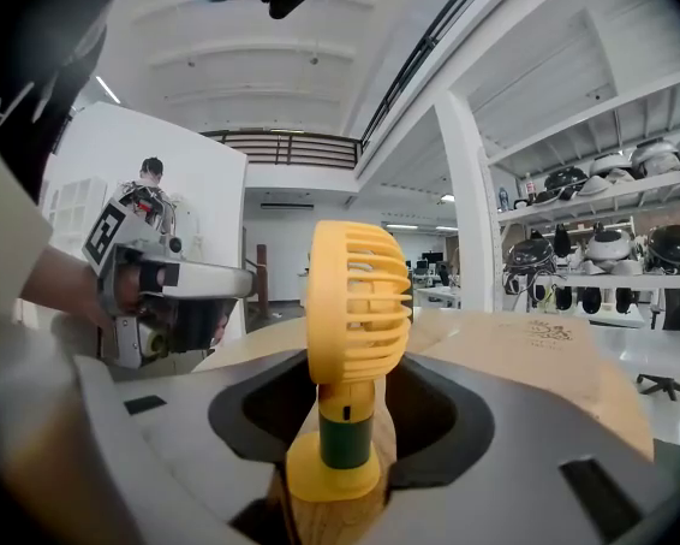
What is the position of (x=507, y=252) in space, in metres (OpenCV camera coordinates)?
(1.187, -0.136, 0.996)

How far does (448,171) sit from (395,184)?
113.4 centimetres

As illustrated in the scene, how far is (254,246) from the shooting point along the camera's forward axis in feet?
13.453

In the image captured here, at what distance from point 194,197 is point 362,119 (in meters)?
5.806

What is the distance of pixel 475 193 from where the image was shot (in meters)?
1.018

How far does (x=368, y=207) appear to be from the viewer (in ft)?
15.153

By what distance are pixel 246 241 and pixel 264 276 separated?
1.521m

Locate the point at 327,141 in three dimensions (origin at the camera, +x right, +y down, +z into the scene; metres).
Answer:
(-0.299, -2.789, 3.361)

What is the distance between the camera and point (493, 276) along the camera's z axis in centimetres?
103.8

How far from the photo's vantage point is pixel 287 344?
30.0cm

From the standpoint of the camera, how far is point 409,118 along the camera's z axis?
1580 millimetres

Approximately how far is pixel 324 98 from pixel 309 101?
51.0 centimetres

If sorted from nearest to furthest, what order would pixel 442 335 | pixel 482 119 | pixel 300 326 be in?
pixel 442 335 < pixel 300 326 < pixel 482 119

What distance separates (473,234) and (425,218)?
4604 millimetres

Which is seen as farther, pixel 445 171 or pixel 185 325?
pixel 445 171

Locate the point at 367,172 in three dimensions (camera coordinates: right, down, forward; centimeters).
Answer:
(46.2, -175.3, 291.5)

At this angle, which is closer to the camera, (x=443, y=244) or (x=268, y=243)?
(x=268, y=243)

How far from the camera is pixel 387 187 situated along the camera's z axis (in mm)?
3607

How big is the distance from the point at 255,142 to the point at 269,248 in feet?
7.686

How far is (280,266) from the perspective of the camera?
4.247 metres

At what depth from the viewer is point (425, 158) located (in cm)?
246.1

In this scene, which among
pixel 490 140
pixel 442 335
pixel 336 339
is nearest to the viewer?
pixel 336 339

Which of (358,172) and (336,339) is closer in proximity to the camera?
(336,339)
